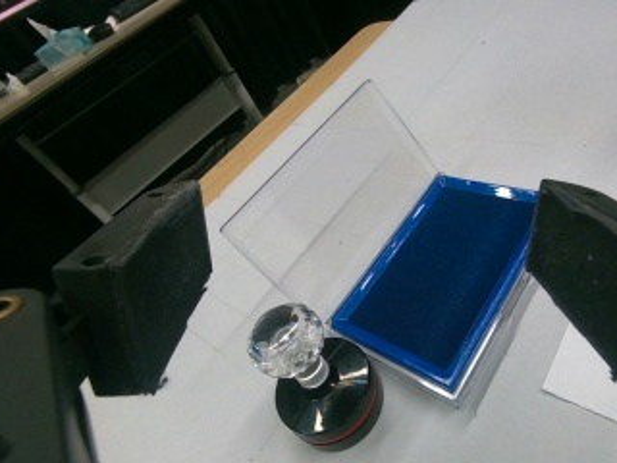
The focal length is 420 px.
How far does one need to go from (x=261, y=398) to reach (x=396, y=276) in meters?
0.107

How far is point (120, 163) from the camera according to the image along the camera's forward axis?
162.5 cm

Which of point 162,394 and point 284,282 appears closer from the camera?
point 284,282

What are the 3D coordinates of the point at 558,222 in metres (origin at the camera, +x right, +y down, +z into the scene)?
(0.056, -0.002, 0.089)

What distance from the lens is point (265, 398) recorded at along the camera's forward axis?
249 millimetres

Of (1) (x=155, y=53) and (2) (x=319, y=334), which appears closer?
(2) (x=319, y=334)

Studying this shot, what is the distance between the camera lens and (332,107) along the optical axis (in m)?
0.469

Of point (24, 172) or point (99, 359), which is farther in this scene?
point (24, 172)

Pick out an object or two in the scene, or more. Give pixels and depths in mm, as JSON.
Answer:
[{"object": "round stamp", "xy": [319, 381], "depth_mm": 202}]

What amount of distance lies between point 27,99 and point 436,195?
108.5 cm

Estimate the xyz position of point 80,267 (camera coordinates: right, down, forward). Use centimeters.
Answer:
(-3.6, 0.6, 6.9)

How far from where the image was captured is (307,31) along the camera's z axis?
230.7 centimetres

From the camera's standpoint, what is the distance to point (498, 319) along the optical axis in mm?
202

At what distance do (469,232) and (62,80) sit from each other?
43.96 inches

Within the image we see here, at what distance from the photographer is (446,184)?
0.281 meters

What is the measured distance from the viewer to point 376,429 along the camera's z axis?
207 mm

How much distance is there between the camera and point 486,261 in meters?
0.226

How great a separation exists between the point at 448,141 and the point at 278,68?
2.071 m
